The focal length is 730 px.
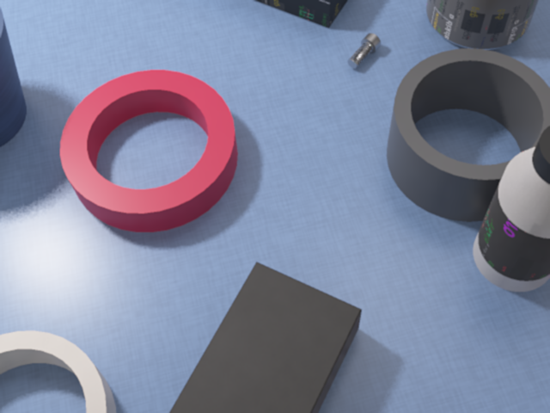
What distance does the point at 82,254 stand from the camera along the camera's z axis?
1.444 feet

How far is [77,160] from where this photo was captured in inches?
17.54

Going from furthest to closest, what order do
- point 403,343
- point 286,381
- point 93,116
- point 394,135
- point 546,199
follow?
point 93,116, point 394,135, point 403,343, point 286,381, point 546,199

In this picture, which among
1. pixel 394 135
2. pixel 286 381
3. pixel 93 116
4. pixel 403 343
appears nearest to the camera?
pixel 286 381

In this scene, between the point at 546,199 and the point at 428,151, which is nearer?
the point at 546,199

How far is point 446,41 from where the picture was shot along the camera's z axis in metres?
0.513

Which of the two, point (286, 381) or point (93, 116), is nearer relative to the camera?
point (286, 381)

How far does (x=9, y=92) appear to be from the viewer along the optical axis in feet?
1.491

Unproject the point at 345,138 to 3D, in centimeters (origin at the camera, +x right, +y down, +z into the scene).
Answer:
(4.6, -4.5, 47.5)

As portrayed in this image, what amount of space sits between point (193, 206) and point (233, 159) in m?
0.041

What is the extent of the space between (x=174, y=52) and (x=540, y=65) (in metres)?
0.256

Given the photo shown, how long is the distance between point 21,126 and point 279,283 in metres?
0.220

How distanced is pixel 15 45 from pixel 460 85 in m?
0.317

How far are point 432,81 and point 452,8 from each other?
6.7 centimetres

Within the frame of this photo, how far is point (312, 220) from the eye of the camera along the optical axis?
445 mm

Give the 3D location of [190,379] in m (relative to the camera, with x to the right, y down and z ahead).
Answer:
(-0.043, 0.087, 0.368)

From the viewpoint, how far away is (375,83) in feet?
1.629

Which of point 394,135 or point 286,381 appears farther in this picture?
point 394,135

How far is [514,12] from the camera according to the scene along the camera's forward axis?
47.4 centimetres

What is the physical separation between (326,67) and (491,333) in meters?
0.213

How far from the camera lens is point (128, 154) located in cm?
47.5

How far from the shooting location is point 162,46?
52.1cm

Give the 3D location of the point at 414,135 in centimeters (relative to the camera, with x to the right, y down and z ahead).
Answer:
(8.0, -4.1, 41.6)
